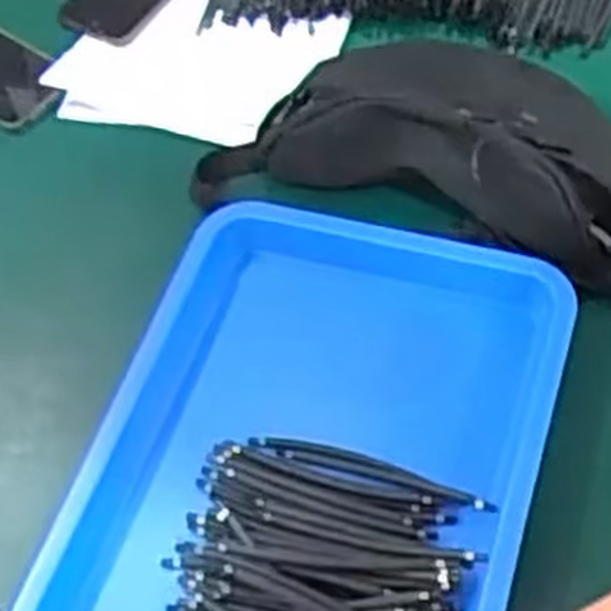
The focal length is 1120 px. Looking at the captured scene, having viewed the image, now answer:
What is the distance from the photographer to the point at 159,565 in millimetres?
693

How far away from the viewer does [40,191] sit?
88.3cm

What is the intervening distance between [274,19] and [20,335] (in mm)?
332

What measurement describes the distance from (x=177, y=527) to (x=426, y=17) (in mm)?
453

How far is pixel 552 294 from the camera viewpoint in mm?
730

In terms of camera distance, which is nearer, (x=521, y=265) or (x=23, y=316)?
(x=521, y=265)

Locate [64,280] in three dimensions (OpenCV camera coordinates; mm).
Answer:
(-177, -19, 847)

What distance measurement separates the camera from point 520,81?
81.4cm

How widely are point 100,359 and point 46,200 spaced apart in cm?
14.9

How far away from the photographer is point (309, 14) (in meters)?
0.914

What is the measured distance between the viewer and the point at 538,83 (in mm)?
814

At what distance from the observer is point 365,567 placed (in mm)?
654

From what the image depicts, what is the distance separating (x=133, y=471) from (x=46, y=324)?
14.4cm

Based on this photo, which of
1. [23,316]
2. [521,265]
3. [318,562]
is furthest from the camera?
[23,316]

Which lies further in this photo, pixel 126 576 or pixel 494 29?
pixel 494 29

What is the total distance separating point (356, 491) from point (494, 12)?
415mm

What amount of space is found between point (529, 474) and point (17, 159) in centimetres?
47.8

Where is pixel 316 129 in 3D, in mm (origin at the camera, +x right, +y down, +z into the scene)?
(8, -123, 779)

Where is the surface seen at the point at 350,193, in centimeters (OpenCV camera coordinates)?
(3.3, -8.2, 81.9)

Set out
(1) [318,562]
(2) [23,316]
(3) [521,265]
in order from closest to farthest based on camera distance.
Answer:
(1) [318,562] → (3) [521,265] → (2) [23,316]

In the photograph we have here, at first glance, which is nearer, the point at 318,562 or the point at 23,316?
the point at 318,562

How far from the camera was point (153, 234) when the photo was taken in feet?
2.868

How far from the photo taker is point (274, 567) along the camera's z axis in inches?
25.99
